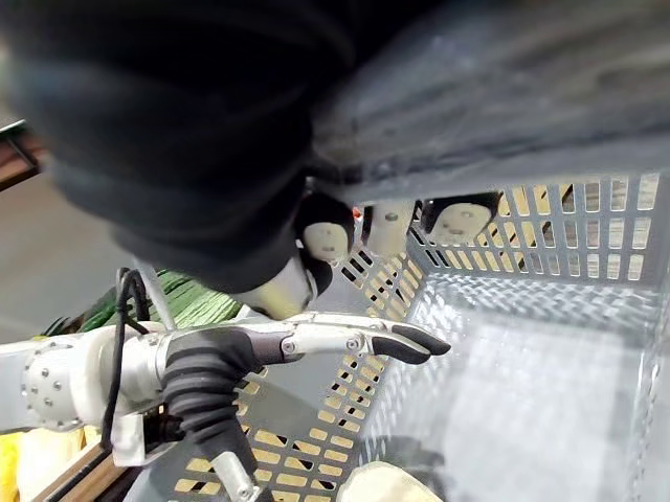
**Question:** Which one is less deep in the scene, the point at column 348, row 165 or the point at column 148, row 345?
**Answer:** The point at column 348, row 165.

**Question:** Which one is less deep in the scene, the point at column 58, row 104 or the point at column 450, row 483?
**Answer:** The point at column 58, row 104.

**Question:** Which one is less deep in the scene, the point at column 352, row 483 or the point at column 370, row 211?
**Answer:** The point at column 370, row 211.

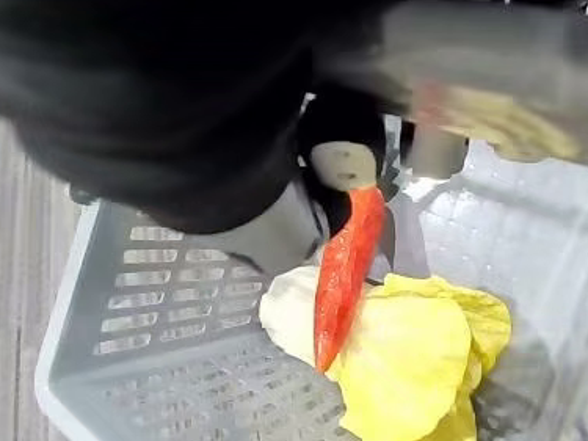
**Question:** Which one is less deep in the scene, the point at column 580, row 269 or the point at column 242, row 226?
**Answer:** The point at column 242, row 226.

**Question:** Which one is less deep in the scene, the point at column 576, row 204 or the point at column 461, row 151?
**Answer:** The point at column 461, row 151.

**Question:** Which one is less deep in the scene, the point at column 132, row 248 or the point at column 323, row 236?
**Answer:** The point at column 323, row 236.

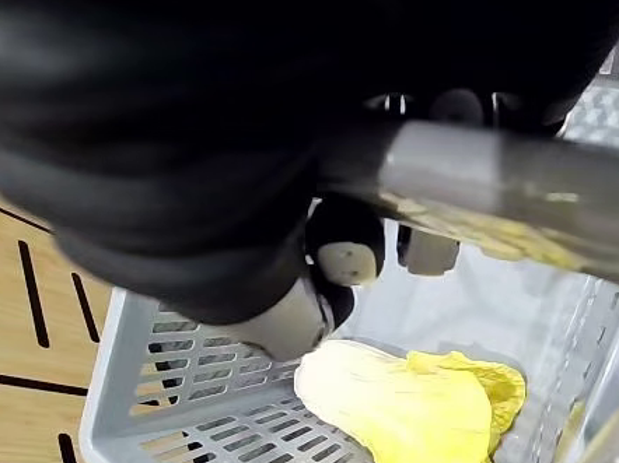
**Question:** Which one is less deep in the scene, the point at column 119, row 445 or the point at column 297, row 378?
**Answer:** The point at column 119, row 445.

